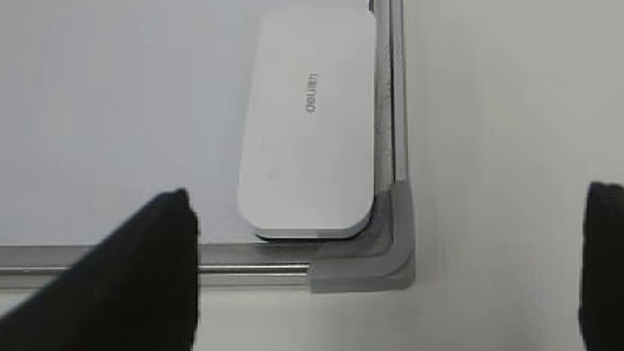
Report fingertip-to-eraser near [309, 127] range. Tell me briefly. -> I estimate 25.7 cm.
